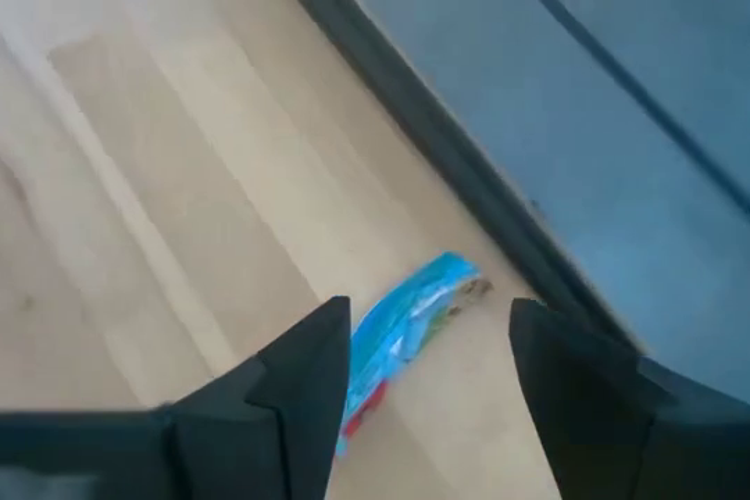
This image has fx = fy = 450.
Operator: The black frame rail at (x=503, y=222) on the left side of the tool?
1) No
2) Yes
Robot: 1)
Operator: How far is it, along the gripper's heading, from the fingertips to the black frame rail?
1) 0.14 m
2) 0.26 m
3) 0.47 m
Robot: 1)
